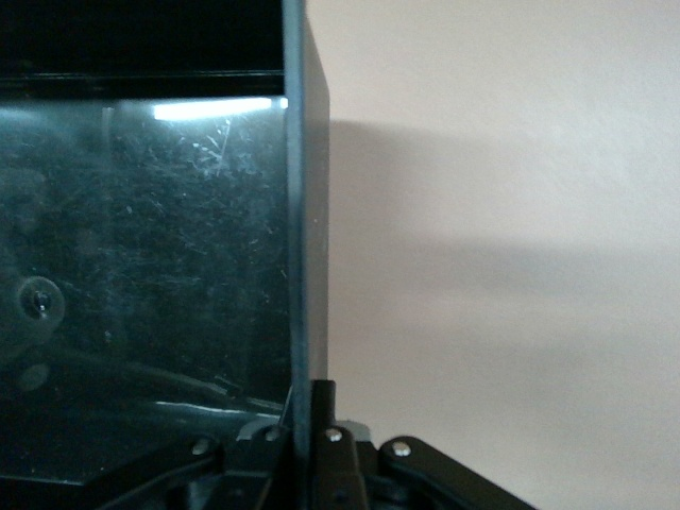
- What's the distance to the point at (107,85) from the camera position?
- Roughly 0.200 meters.
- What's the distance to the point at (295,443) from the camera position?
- Roughly 0.115 meters.
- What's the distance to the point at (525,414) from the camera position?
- Roughly 0.290 meters.
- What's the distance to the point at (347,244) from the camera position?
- Roughly 0.270 meters.
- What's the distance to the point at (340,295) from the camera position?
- Roughly 0.276 meters.
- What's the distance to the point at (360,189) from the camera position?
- Roughly 0.263 meters.
